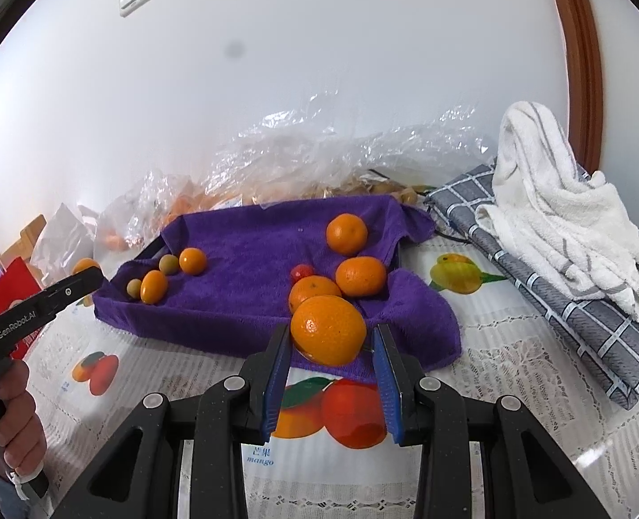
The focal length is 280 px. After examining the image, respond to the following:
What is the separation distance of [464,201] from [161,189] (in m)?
0.465

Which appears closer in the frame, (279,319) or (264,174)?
(279,319)

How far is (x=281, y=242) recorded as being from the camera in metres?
0.332

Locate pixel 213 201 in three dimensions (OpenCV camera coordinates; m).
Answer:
(-0.168, -0.091, 0.407)

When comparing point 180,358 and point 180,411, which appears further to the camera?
point 180,358

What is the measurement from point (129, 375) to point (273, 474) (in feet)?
0.545

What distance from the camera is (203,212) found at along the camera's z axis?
38.9 cm

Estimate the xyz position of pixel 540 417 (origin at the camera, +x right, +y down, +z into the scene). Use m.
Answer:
(0.133, 0.097, 0.105)

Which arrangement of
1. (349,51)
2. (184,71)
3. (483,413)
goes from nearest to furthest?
(483,413), (349,51), (184,71)

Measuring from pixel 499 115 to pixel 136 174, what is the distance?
0.720m

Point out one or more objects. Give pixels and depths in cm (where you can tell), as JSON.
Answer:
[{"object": "white towel", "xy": [563, 217], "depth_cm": 16.3}, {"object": "grey checked cloth", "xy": [586, 315]}, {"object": "purple towel", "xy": [255, 244], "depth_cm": 34.1}, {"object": "small red fruit", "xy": [301, 271]}]

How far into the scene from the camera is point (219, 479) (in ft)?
0.137

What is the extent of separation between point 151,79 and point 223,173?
0.262 m

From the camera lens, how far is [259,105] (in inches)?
15.52

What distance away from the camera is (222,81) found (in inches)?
14.67

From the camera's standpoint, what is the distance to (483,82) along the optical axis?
1.038 ft

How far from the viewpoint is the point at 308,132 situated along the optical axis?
0.366m

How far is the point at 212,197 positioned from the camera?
40.8 cm
